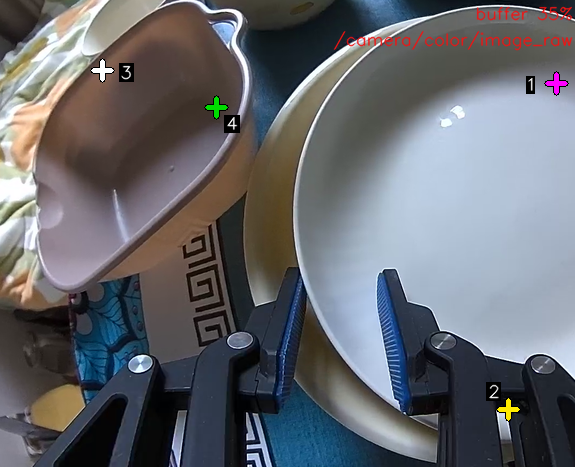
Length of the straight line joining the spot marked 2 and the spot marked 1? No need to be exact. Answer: 15 cm
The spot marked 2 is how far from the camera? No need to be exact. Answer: 6 cm
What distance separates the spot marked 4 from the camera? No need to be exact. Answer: 20 cm
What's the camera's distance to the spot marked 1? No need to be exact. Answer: 11 cm
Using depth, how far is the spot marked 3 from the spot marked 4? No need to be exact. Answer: 9 cm
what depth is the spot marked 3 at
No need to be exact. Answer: 18 cm
